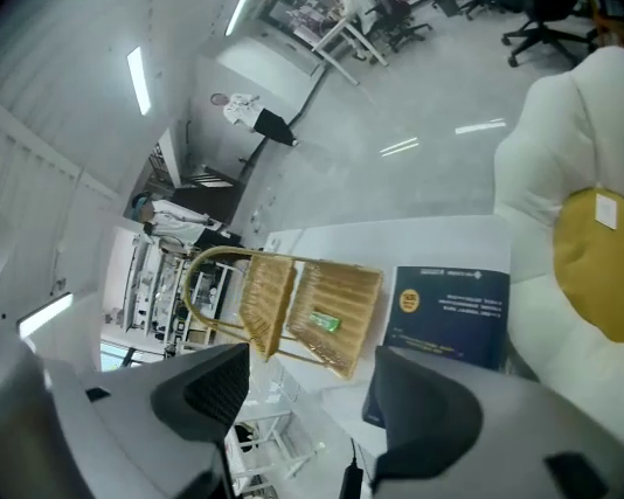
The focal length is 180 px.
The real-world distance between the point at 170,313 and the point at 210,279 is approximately 1.1 meters.
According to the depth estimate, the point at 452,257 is 0.3 meters from the camera.
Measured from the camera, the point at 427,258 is 0.3 meters away.
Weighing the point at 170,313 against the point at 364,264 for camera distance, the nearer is the point at 364,264.
